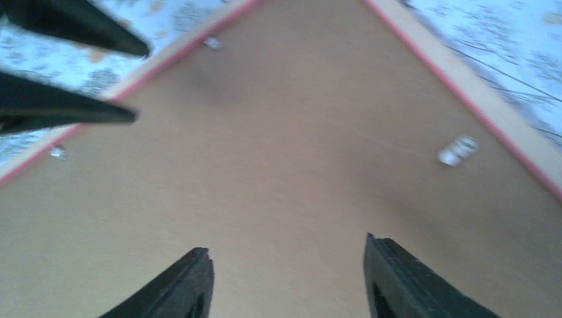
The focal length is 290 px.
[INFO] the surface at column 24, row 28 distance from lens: 15.6 cm
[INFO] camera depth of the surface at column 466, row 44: 19.7 cm
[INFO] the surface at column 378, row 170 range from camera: 19.1 cm
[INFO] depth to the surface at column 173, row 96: 25.9 cm
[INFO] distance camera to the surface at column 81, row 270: 23.6 cm
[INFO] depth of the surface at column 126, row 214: 23.8 cm
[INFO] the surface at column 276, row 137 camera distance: 21.8 cm
